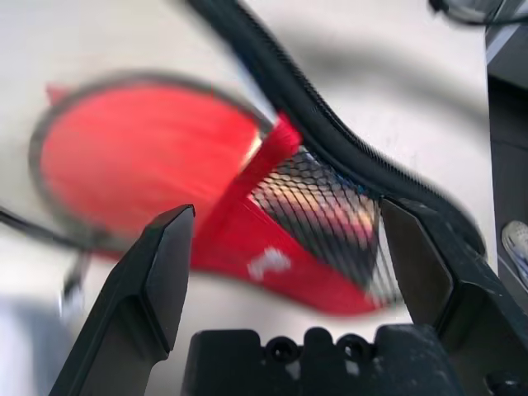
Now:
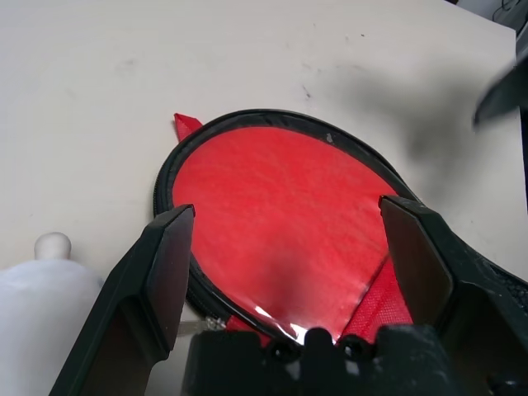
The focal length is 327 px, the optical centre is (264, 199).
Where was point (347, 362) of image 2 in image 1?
on the gripper
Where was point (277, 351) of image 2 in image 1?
on the gripper
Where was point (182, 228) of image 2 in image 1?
on the gripper
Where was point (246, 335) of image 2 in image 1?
on the gripper
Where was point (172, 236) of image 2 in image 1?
on the gripper
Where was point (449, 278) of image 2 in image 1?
on the gripper
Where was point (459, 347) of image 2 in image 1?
on the gripper
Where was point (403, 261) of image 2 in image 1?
on the gripper
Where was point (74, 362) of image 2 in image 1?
on the gripper
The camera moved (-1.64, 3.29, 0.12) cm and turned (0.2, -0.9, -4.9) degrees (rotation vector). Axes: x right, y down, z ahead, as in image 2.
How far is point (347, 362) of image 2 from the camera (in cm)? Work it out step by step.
In image 1: it moves with the camera, so can't triangulate
Depth by eye ≈ 5.8 cm
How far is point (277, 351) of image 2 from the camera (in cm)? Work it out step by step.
In image 1: it moves with the camera, so can't triangulate
Depth by eye ≈ 6.3 cm
